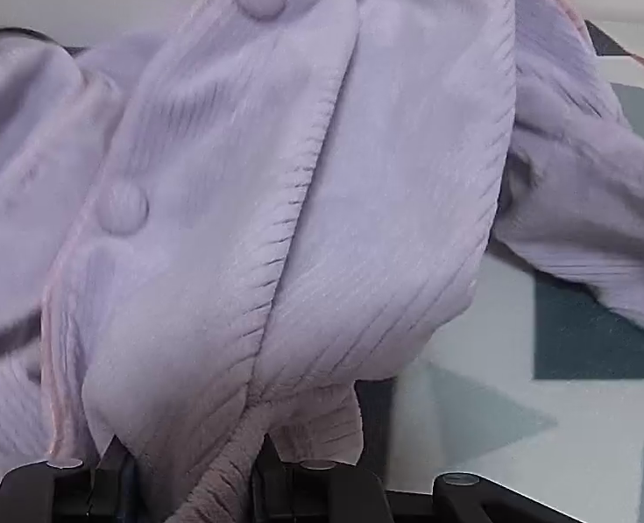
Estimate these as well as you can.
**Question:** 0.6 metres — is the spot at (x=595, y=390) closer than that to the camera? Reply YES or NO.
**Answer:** YES

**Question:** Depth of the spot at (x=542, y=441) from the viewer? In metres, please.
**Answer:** 0.260

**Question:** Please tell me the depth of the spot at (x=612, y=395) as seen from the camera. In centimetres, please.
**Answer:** 27.0

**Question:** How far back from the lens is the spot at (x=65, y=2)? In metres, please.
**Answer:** 0.599

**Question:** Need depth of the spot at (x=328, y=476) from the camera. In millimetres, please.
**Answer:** 92

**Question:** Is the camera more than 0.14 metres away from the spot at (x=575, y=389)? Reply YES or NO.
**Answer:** YES

